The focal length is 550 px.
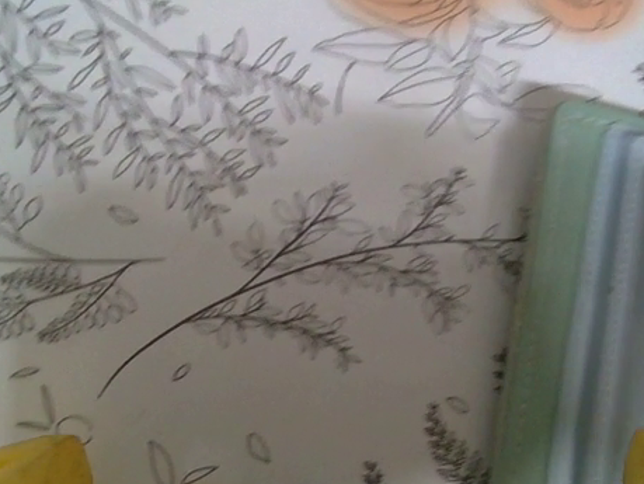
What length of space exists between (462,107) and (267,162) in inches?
1.73

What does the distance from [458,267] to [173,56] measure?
0.07m

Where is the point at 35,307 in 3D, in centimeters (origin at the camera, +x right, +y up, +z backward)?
(-5.7, -1.3, -11.0)

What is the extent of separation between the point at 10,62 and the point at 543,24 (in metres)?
0.11

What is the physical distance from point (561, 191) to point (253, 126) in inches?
2.57

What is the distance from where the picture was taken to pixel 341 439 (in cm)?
11.3

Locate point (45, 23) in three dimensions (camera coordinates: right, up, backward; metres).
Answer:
(-0.056, 0.044, -0.113)

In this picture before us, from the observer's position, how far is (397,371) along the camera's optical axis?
0.12 metres

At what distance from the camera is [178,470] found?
4.34 inches

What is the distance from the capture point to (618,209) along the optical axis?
10.7 cm

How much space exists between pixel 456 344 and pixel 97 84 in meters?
0.09

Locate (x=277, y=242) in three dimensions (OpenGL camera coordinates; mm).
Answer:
(-9, 0, -114)

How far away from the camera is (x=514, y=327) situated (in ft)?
0.38

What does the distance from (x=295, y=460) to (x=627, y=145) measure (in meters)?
0.09

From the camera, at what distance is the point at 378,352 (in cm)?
11.5

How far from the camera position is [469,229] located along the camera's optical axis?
0.12 meters

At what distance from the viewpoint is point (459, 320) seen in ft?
0.38

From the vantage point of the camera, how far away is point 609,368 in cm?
10.6
